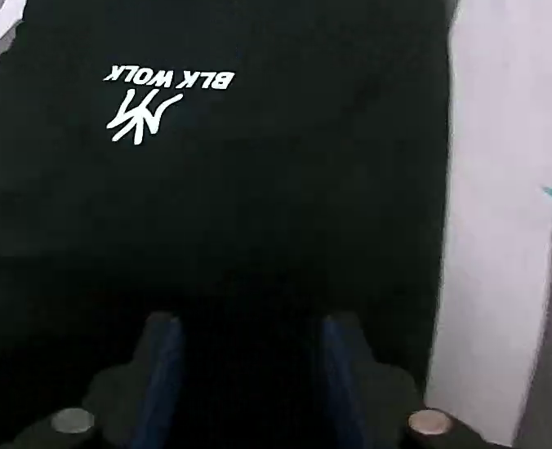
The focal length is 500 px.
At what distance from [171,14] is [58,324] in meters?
0.158

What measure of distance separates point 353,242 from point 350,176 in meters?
0.023

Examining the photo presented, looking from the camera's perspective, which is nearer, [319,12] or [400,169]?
[400,169]

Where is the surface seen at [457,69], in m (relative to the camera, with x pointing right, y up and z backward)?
(0.081, 0.067, -0.208)

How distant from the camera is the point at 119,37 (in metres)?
0.233

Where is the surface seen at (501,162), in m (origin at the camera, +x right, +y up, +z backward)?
(0.087, 0.023, -0.181)

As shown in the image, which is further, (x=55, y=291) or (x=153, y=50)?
(x=153, y=50)

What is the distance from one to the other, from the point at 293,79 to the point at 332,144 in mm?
36

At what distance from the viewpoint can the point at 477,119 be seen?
0.193m

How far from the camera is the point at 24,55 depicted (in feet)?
0.836

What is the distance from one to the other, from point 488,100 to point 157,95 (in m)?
0.138

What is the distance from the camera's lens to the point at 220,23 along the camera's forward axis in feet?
0.717

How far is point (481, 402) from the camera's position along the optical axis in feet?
0.468

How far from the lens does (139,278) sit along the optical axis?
0.533 feet

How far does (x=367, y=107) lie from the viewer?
0.177m

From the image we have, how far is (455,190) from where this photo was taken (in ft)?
0.594

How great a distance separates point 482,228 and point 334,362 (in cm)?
9.6

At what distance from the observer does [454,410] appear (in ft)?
0.471

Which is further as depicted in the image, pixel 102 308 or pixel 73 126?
pixel 73 126

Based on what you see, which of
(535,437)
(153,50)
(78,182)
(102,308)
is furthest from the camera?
(153,50)

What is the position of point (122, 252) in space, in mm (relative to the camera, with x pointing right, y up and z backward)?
(-52, -10, -169)

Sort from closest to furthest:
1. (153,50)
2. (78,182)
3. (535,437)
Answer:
(535,437)
(78,182)
(153,50)
